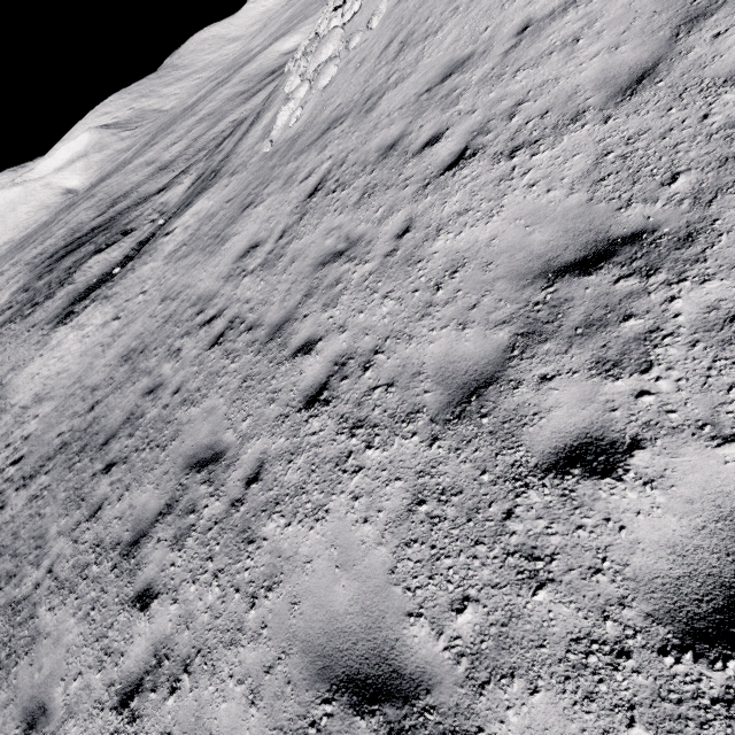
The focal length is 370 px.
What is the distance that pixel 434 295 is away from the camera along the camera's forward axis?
4.57m

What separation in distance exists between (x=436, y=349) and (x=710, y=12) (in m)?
4.73

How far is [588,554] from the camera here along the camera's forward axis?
2465 mm

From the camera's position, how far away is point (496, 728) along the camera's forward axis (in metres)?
2.32

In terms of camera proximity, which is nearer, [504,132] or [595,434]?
[595,434]

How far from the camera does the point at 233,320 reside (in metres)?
8.05

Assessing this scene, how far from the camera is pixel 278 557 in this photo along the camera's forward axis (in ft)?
13.3

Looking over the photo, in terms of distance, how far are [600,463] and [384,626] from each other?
2.15 meters

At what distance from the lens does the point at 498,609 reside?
2.62 m

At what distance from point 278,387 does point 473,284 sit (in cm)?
322

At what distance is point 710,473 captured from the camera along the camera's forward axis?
2.30m

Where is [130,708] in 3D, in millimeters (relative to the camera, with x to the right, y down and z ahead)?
(-2750, 3949, 4262)

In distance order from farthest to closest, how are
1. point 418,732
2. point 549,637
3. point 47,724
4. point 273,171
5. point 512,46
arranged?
point 273,171
point 512,46
point 47,724
point 418,732
point 549,637

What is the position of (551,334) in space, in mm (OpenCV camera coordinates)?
(1697, -301, 3383)

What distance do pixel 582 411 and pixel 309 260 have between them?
223 inches

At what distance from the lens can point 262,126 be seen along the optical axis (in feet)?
55.2

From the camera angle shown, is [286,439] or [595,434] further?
[286,439]

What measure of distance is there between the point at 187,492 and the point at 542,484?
5222mm

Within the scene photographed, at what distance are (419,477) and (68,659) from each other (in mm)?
6256

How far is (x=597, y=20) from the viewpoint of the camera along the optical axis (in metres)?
5.09

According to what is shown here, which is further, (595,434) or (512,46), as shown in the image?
(512,46)

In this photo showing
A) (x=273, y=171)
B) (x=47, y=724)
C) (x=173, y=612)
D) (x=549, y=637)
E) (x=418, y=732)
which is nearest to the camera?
(x=549, y=637)

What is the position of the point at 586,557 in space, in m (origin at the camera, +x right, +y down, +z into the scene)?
(1.47, 1.27, 2.46)
